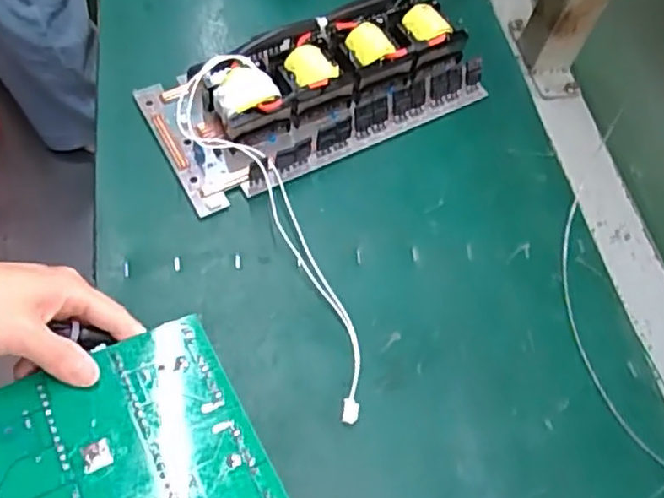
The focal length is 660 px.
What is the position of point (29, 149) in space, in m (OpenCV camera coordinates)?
(-0.644, -0.211, 1.348)

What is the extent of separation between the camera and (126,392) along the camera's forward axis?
0.352 m

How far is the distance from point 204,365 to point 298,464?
0.114 metres

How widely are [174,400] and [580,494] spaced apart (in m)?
0.275

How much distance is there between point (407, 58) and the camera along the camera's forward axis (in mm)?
565

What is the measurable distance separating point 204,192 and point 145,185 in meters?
0.048

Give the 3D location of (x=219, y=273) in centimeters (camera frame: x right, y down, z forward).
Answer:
(-8.6, 1.8, 49.8)

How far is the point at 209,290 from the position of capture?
49.2cm

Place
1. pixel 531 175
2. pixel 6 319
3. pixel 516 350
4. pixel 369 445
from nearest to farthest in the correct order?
1. pixel 6 319
2. pixel 369 445
3. pixel 516 350
4. pixel 531 175

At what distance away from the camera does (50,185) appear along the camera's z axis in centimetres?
139.0

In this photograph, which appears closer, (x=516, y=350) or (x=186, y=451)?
(x=186, y=451)

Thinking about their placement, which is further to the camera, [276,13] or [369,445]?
[276,13]

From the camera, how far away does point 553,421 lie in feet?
1.557

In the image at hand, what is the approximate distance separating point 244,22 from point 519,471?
45.5cm

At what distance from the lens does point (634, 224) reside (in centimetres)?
56.0

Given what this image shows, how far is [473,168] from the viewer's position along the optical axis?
0.570 m

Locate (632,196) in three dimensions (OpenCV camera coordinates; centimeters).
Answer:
(25.3, -4.7, 57.2)

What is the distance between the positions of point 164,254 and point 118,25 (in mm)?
248

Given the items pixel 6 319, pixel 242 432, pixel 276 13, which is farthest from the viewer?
pixel 276 13

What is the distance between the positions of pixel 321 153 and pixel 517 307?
19.5 centimetres

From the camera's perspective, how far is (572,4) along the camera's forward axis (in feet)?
1.814

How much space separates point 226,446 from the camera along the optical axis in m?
0.346

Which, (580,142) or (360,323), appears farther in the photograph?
(580,142)
